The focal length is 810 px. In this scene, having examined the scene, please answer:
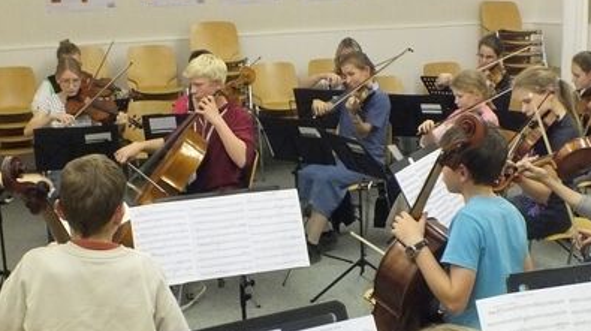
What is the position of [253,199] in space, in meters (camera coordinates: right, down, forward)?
(-0.15, 0.13, 2.97)

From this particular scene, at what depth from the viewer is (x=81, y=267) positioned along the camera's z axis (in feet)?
6.74

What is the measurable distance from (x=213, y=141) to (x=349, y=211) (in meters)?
1.31

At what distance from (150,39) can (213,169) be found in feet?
11.8

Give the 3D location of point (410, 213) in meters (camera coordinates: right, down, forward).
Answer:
(0.39, 0.16, 2.70)

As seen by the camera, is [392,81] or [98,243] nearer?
[98,243]

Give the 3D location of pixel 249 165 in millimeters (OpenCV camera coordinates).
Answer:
(-243, 1, 4328)

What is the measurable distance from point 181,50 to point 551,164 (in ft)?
15.7

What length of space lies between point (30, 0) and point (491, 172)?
584cm

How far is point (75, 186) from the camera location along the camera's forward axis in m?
2.08

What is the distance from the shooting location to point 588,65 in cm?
538

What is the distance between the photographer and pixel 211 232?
9.48 feet

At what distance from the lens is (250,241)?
2921mm

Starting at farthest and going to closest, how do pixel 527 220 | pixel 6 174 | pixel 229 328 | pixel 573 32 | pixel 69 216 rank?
1. pixel 573 32
2. pixel 527 220
3. pixel 6 174
4. pixel 69 216
5. pixel 229 328

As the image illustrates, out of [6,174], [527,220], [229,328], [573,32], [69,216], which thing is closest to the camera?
[229,328]

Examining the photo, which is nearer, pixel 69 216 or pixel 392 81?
pixel 69 216

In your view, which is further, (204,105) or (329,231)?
(329,231)

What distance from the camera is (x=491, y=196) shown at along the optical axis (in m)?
2.39

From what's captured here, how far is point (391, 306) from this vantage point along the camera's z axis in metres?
2.60

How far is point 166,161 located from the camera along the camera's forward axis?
13.2 ft

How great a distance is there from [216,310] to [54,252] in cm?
221

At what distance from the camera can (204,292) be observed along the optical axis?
4467 mm

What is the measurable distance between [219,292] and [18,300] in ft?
8.00
